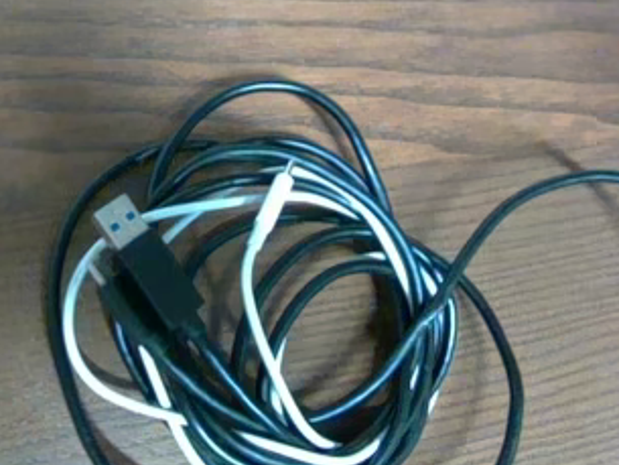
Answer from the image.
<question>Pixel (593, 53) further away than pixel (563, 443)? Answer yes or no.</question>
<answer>Yes.</answer>
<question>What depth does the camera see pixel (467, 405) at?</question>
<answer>9.9 inches.</answer>
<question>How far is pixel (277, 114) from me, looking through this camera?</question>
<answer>10.0 inches.</answer>
